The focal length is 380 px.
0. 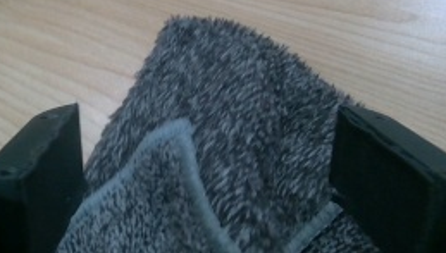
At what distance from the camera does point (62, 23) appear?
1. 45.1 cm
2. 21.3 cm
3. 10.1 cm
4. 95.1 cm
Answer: 2.
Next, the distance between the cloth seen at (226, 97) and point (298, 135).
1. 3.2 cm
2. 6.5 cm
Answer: 1.
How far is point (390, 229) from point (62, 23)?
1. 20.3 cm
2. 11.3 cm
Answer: 1.
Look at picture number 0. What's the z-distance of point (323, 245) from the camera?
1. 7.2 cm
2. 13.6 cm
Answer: 2.
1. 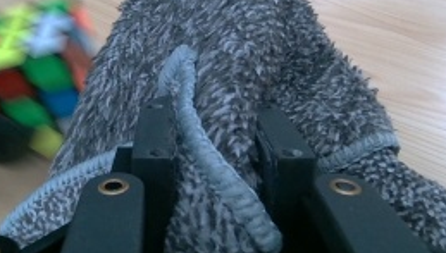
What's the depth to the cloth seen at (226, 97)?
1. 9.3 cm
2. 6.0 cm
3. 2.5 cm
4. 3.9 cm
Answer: 1.
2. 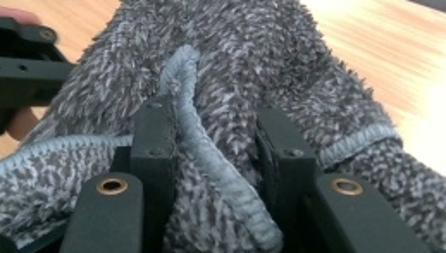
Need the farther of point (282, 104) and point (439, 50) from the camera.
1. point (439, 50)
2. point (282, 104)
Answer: 1.
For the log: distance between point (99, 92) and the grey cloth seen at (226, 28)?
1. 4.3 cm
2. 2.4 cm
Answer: 1.
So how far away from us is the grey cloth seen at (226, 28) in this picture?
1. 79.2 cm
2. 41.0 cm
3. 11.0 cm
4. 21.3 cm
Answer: 3.
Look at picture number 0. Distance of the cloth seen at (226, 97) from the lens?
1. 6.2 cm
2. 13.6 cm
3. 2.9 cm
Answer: 2.
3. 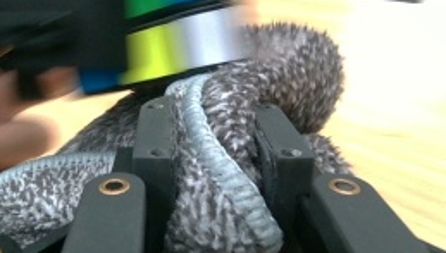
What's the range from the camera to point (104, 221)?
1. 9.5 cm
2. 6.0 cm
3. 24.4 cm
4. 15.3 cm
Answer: 2.
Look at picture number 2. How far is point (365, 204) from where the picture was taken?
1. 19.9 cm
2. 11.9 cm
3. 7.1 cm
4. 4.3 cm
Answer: 3.
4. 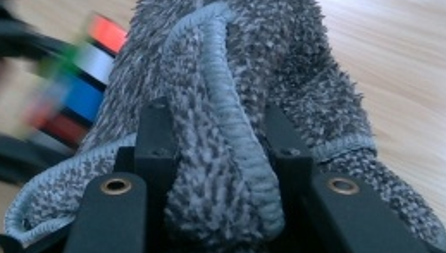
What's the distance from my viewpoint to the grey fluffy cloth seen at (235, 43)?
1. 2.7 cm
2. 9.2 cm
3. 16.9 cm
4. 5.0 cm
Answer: 2.
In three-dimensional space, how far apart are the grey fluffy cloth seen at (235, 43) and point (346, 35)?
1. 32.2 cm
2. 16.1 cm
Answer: 1.
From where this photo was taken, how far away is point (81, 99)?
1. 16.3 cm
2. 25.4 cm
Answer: 1.
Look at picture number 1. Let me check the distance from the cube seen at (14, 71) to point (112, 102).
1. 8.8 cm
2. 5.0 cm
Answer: 1.
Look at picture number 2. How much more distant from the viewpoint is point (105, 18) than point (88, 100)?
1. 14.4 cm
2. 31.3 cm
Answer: 2.
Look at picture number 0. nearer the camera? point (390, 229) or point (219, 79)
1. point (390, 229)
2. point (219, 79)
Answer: 1.
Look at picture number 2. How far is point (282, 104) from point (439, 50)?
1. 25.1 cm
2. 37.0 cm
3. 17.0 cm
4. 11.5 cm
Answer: 2.
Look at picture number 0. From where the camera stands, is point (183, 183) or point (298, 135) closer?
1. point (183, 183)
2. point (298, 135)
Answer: 1.
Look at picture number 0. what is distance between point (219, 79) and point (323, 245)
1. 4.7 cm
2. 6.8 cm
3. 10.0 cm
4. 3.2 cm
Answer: 2.
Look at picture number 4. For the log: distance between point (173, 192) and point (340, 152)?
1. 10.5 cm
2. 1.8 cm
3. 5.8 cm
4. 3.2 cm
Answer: 3.
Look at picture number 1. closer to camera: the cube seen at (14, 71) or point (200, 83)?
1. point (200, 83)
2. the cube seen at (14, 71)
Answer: 1.
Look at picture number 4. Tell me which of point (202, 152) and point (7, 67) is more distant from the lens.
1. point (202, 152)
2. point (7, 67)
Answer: 2.
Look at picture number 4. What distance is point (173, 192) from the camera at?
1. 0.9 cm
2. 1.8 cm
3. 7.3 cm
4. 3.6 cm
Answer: 3.
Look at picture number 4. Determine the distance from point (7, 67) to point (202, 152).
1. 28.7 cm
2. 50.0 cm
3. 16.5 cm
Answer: 3.
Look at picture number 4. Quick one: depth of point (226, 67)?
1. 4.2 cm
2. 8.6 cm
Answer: 2.
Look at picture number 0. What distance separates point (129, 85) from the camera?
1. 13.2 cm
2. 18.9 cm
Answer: 2.
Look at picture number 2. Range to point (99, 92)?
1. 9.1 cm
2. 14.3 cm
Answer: 1.
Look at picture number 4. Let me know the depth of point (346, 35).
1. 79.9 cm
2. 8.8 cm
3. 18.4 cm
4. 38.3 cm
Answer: 4.
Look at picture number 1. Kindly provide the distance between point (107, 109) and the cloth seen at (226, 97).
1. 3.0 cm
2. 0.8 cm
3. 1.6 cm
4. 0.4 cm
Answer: 1.
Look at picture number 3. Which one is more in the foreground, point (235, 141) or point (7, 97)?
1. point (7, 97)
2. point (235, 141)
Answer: 2.
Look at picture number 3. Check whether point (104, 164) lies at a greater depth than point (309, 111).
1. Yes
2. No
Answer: 2.
